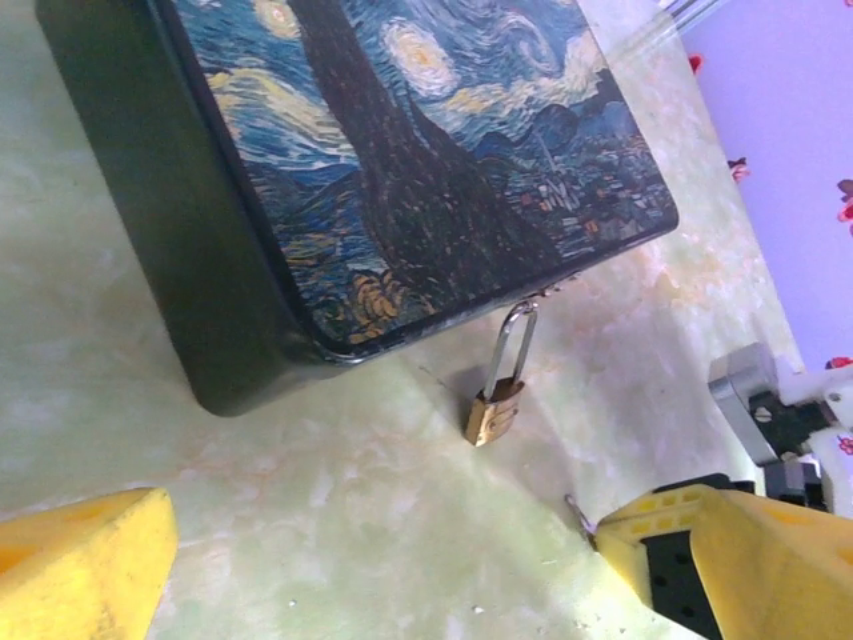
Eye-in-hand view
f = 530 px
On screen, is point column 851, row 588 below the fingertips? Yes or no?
Yes.
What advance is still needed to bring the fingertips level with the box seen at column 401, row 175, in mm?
I'd say 90 mm.
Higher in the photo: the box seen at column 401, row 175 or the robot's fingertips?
In the photo, the box seen at column 401, row 175 appears higher than the robot's fingertips.
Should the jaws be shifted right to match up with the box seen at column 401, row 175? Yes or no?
No.
